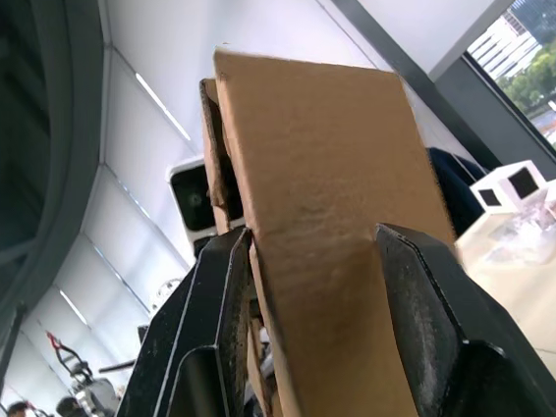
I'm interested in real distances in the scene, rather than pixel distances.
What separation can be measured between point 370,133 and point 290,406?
79mm

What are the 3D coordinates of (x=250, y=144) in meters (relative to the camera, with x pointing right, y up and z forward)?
(-0.007, 0.017, 0.101)

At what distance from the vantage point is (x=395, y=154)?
11.9 centimetres

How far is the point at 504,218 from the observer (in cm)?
64.5

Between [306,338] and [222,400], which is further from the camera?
[306,338]

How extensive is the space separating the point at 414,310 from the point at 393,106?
7.5cm

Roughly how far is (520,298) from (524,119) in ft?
2.467

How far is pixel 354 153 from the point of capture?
11.3 cm

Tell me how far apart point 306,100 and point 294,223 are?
37 millimetres

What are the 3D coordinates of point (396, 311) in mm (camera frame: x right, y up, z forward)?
(25, -22, 80)

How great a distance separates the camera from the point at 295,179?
0.103 m

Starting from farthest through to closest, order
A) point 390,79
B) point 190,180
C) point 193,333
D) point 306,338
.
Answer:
point 190,180
point 390,79
point 306,338
point 193,333

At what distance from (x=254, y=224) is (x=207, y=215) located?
13.6 cm

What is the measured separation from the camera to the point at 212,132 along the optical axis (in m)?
0.116

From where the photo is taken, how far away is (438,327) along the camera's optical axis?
0.063 metres

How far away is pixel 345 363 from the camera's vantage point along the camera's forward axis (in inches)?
3.68

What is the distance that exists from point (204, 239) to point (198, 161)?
0.153ft

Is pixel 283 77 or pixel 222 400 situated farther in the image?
pixel 283 77

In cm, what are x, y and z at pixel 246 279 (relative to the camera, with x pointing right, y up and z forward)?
(-0.6, -1.4, 7.8)

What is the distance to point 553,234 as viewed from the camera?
0.466 m

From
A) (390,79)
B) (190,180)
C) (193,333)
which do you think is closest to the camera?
(193,333)

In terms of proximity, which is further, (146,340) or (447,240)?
(447,240)

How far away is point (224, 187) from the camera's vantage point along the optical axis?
11.8cm
